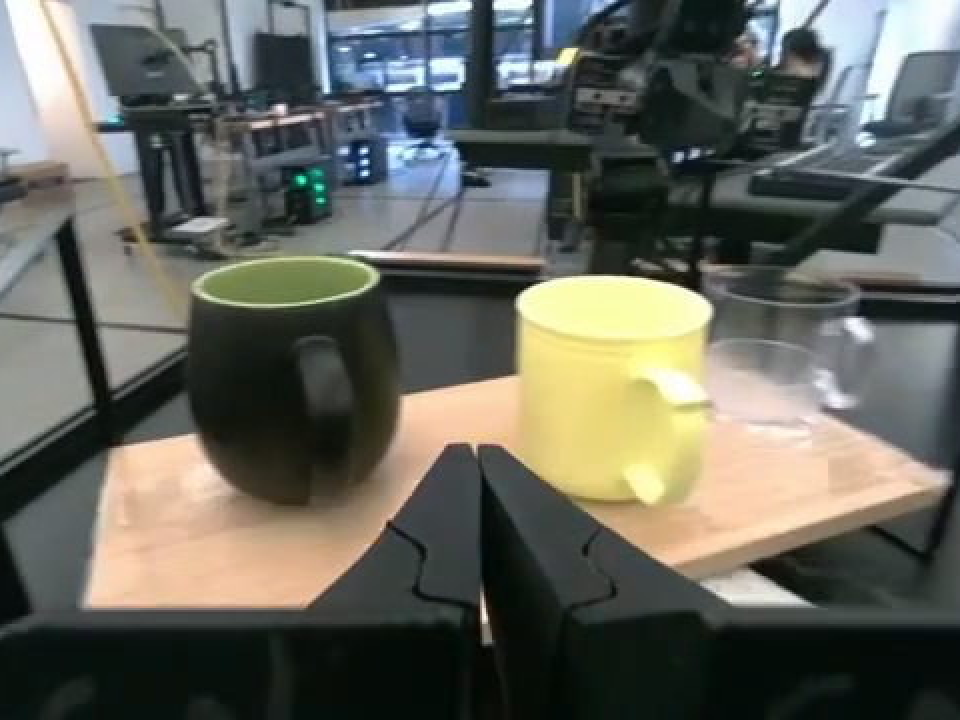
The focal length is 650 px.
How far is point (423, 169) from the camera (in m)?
5.387
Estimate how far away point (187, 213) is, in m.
4.598
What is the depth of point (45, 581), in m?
0.345
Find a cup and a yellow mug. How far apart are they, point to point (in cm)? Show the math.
Cup: at (295, 353), depth ~ 27.0 cm
Yellow mug: at (615, 401), depth ~ 27.9 cm
Gap across the image ~ 13.8 cm
Depth gap = 27.9 - 27.0 = 0.9 cm
Total distance = sqrt(gap across the image**2 + depth gap**2) = sqrt(13.8**2 + 0.9**2) = 13.8 cm
